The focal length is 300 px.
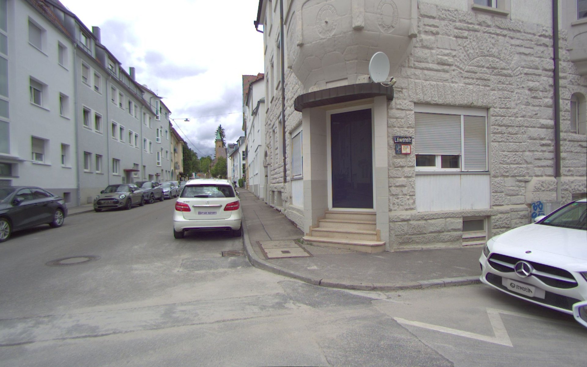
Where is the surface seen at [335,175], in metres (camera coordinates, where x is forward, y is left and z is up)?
(7.48, -1.00, 0.24)

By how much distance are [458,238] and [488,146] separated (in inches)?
91.7

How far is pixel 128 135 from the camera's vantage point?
28991 millimetres

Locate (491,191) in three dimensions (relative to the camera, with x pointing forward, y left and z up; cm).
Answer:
(751, -489, -13)

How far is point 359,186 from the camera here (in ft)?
23.5

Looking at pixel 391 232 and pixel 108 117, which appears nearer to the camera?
pixel 391 232

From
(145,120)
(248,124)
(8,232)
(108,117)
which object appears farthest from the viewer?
(145,120)

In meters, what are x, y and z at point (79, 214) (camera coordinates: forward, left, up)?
(14.19, 10.21, -1.32)

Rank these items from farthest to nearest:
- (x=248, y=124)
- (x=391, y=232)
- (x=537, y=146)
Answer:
(x=248, y=124) → (x=537, y=146) → (x=391, y=232)

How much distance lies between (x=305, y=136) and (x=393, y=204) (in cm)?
251

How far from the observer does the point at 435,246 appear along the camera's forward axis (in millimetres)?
6842

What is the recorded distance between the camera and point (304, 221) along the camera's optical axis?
7.20 m

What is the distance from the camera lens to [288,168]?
10.5 metres

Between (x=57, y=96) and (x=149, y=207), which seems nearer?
(x=149, y=207)

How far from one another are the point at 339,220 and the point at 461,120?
3.79 metres

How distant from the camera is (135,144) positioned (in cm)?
3072

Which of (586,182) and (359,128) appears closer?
(359,128)

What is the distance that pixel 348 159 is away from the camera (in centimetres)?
727

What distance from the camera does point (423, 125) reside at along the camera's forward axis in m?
6.95

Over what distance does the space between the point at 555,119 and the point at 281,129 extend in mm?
8087

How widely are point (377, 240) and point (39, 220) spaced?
1042 centimetres

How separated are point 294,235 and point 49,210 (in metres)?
8.67

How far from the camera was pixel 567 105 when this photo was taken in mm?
8673
